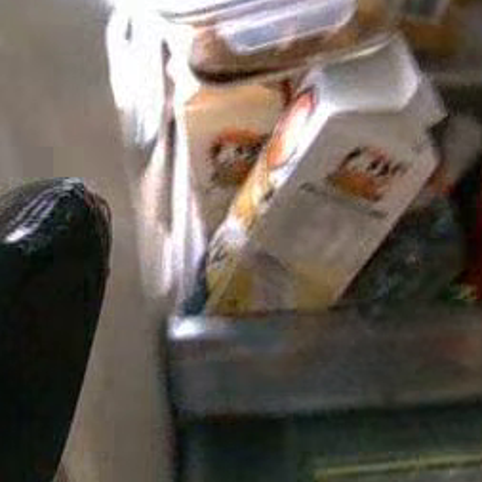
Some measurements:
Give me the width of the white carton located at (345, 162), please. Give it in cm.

~8.5 cm

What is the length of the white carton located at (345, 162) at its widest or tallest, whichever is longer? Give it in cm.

~17.7 cm

